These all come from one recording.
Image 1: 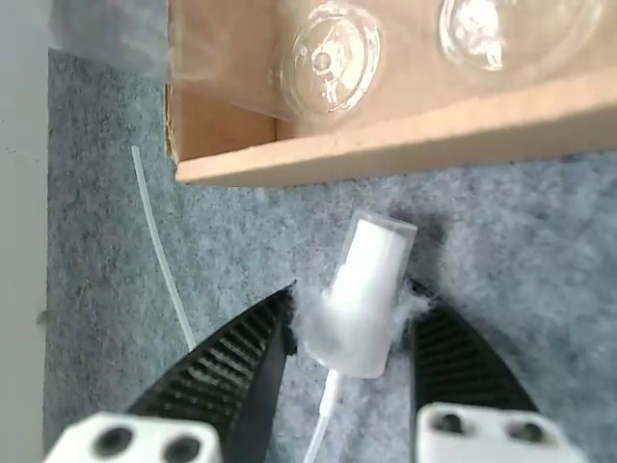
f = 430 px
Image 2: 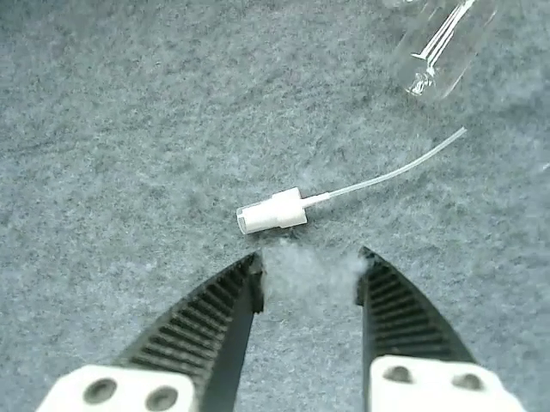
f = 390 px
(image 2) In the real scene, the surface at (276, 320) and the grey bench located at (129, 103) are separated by 18.0 centimetres, point to point.
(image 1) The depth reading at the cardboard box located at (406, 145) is 8.7 centimetres.
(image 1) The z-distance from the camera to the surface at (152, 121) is 21.5 centimetres.
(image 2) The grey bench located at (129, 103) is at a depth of 27.3 centimetres.
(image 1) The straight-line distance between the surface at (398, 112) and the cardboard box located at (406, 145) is 4.8 centimetres.
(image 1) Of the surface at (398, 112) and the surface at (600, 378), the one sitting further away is the surface at (398, 112).
